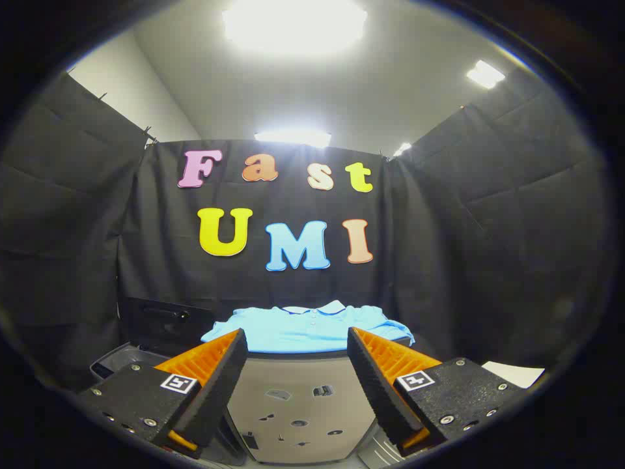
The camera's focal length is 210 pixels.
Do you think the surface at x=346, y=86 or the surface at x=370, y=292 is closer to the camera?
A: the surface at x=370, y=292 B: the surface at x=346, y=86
A
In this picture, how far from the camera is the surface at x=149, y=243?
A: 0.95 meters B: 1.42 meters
A
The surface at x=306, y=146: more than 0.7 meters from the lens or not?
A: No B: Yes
B
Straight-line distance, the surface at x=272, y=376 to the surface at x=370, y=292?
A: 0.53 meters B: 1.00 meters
B
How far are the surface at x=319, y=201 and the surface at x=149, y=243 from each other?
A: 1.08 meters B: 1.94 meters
A
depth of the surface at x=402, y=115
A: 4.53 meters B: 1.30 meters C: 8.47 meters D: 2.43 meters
D
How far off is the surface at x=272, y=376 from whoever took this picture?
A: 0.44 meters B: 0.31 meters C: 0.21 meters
B
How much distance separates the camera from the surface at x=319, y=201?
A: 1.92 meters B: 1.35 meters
B
